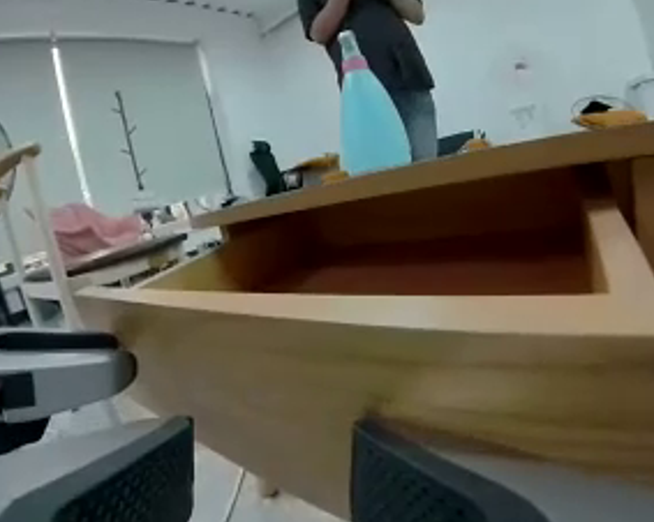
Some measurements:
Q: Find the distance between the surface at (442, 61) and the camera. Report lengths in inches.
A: ~123.1 inches.
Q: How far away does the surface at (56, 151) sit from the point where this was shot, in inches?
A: ~96.5 inches.
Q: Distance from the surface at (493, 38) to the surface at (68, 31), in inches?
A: ~155.2 inches.
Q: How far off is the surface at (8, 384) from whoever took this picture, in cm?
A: ~12.9 centimeters.
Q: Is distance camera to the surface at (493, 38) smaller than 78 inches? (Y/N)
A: N.
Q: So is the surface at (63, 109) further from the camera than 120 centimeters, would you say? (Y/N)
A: Y.
